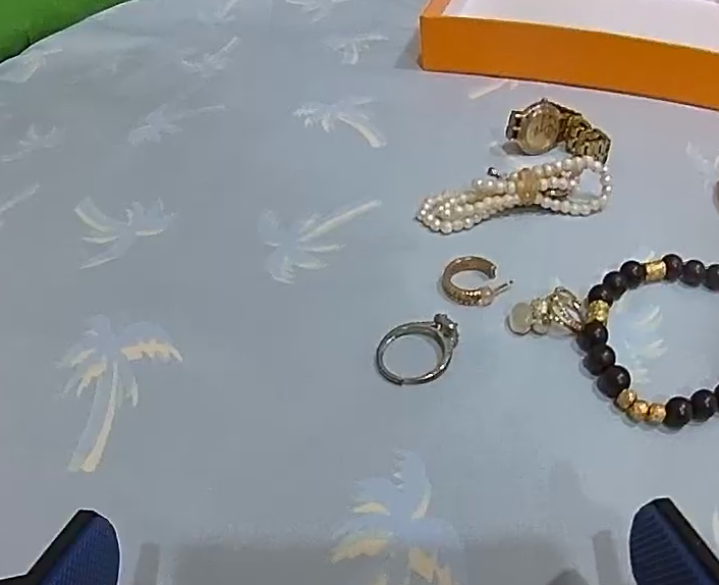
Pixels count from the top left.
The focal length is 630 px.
(1) So how far away from us is point (392,492) in this picture?
1. 0.32 m
2. 0.14 m
3. 0.21 m
4. 0.48 m
Solution: 2.
(2) So how far away from us is point (552,44) in this picture?
1. 0.15 m
2. 0.28 m
Solution: 2.
(3) So how far away from us is point (441,182) in this picture?
1. 0.24 m
2. 0.16 m
3. 0.07 m
4. 0.11 m
Solution: 1.
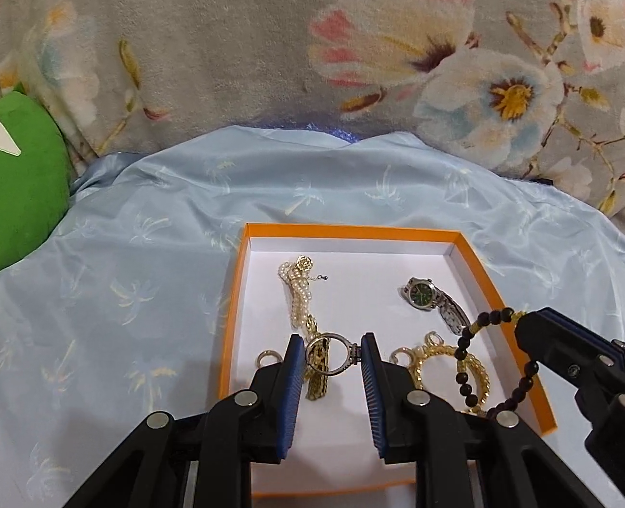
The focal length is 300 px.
(4) So how far away from us is point (312,331) in this picture?
1. 0.20 m
2. 0.10 m
Solution: 1.
(5) So how far away from us is point (392,209) in this picture?
1. 0.46 m
2. 0.12 m
3. 0.19 m
4. 0.29 m
Solution: 4.
(6) So how far away from us is point (204,197) in this picture?
1. 0.15 m
2. 0.21 m
3. 0.29 m
Solution: 3.
